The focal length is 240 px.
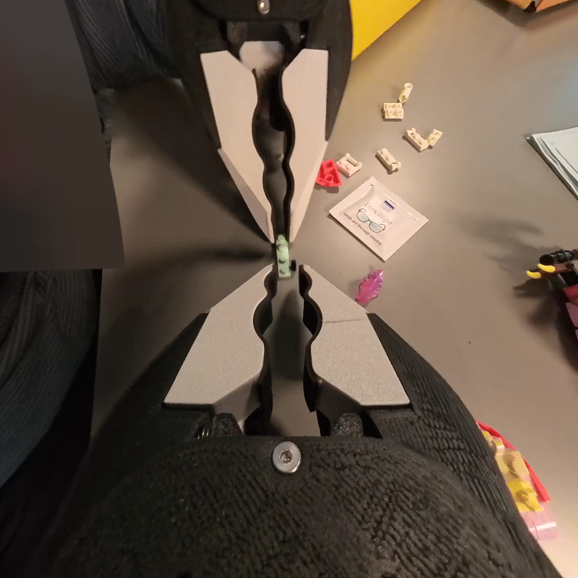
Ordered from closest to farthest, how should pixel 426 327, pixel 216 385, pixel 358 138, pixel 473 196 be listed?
pixel 216 385 → pixel 426 327 → pixel 473 196 → pixel 358 138

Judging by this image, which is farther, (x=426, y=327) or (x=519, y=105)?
(x=519, y=105)

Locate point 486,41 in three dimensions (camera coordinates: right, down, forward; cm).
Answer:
(21.3, -26.7, 26.2)

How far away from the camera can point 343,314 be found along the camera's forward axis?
0.313 feet

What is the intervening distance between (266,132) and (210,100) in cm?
9.9

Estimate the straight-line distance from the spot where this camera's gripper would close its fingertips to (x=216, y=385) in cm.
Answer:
9.6

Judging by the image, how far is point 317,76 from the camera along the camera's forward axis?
12.9 cm

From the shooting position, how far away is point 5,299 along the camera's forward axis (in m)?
0.171

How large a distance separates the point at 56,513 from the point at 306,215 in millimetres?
305

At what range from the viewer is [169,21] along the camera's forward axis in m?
0.113

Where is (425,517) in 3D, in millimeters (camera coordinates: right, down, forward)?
(24, 40, 42)

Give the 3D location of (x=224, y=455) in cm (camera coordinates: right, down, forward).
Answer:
(-1.3, 3.5, 5.0)

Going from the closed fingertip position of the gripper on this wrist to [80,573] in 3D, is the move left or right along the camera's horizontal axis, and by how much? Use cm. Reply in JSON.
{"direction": "left", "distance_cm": 3.2}

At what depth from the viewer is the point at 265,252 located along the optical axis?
17.2 centimetres

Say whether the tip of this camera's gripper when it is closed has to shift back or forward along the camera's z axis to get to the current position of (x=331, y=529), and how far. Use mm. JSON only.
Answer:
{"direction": "back", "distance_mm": 112}

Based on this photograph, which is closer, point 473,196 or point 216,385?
point 216,385

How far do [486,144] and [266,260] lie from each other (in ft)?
0.712

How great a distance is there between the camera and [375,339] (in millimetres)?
84

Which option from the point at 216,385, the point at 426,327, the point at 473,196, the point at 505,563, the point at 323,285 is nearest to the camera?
the point at 505,563

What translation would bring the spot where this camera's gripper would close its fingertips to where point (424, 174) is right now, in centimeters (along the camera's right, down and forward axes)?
(11.0, -7.9, 4.3)

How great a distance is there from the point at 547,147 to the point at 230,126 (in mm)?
260

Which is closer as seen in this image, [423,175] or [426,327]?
[426,327]

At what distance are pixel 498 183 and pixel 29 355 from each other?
0.386m

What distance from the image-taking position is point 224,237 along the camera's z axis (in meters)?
0.176

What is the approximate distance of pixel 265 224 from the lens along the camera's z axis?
0.160m

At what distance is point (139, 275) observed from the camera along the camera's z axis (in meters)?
0.166

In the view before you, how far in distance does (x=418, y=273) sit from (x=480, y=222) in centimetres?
6.8
